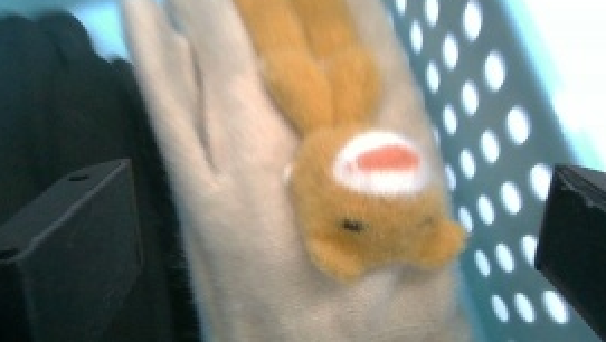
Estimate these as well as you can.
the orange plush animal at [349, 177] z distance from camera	11.8 cm
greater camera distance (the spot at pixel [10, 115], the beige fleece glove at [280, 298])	the spot at pixel [10, 115]
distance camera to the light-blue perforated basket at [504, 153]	12.7 cm
